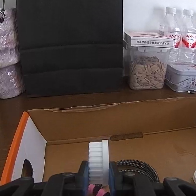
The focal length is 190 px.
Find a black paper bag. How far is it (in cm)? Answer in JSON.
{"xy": [69, 30], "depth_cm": 40.5}
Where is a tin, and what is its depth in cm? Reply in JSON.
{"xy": [185, 76], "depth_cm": 46.2}
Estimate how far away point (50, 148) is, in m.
0.308
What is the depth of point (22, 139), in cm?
23.4
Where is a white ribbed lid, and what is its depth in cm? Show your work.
Pixel: (98, 155)
Edge pixels: (98, 142), (98, 184)
Span in the image = 184 − 142 = 42 px
Actual span ≈ 3.4 cm
Depth = focal length × actual span ÷ span in the image = 190 × 3.4 ÷ 42 = 15.4 cm
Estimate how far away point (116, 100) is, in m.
0.454
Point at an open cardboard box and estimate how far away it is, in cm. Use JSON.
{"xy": [113, 124], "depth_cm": 31.6}
